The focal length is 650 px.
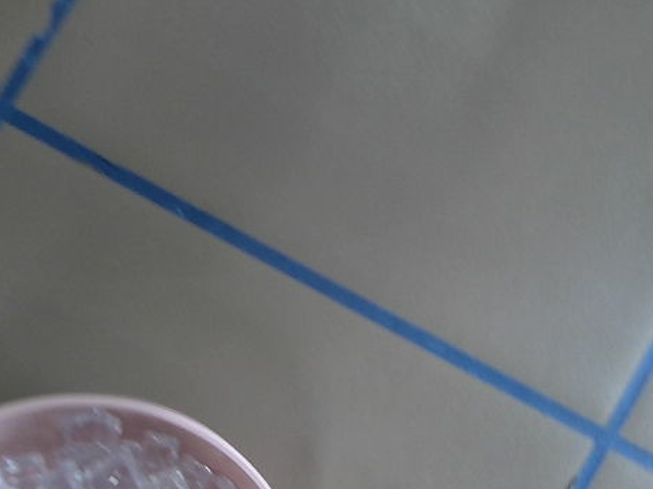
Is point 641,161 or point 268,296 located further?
point 641,161

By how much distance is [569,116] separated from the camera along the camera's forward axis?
1.293 feet

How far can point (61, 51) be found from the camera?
14.08 inches

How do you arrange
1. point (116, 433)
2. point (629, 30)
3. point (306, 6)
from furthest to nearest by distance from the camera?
point (629, 30) > point (306, 6) > point (116, 433)

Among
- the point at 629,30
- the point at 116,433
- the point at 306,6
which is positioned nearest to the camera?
the point at 116,433

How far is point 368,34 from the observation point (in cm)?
38.0

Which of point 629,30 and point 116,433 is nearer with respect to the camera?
point 116,433

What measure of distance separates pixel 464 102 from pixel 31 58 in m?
0.243

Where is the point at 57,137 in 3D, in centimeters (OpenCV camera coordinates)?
(-14.8, -5.9, 35.6)

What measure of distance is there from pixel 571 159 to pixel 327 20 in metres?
0.164

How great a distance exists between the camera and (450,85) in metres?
0.385

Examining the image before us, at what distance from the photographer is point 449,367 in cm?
38.2

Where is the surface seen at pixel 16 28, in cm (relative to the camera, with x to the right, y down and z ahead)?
(-16.9, -11.7, 35.5)

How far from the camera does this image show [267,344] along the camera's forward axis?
369 millimetres

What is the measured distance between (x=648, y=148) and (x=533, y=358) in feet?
0.470

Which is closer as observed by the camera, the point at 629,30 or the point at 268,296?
the point at 268,296

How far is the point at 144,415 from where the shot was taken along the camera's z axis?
10.78 inches

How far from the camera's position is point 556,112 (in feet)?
1.290

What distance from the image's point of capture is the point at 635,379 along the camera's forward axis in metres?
0.397

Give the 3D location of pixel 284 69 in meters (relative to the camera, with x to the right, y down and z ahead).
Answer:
(-0.024, -0.099, 0.373)

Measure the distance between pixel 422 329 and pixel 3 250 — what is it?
0.239 meters

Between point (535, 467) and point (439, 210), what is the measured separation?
164 mm

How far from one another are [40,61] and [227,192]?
0.124m
